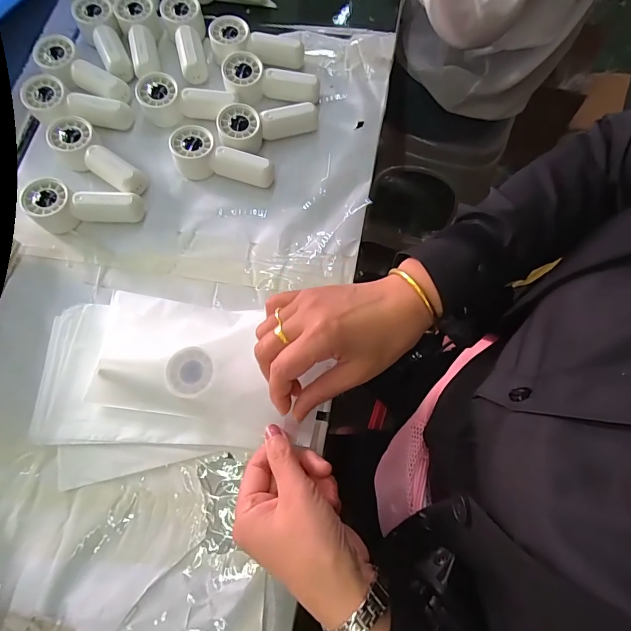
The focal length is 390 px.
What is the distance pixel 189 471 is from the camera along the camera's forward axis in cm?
34.5

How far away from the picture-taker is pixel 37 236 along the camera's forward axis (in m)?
0.412

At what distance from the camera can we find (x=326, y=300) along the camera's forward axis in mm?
295

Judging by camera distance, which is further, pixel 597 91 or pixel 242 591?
pixel 597 91

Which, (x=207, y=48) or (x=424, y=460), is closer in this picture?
(x=424, y=460)

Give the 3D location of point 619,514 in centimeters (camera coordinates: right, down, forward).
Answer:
(11.5, 7.6, 14.8)

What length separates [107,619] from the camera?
310 millimetres

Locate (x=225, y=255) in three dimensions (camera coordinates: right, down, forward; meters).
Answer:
(-0.094, -0.062, 0.407)

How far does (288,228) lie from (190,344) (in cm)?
15.9

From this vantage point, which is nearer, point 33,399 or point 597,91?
point 33,399

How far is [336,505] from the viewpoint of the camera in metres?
0.290

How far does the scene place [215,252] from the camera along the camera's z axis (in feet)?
1.340

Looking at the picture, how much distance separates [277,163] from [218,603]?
424mm

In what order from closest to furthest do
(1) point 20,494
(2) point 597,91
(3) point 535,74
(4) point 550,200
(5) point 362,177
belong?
(4) point 550,200 → (1) point 20,494 → (5) point 362,177 → (3) point 535,74 → (2) point 597,91

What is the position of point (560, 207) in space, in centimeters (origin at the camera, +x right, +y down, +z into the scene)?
(18.6, -8.2, 29.6)

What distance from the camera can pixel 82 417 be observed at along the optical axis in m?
0.353

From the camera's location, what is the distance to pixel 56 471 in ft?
1.126

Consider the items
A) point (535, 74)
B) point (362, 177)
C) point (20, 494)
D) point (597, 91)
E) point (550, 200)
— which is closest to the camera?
point (550, 200)

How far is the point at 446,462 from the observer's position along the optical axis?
0.327 m

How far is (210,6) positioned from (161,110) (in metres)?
0.191

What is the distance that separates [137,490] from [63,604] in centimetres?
9.8

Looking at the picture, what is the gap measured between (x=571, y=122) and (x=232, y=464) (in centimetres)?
130.3

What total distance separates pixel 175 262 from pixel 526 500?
0.360m
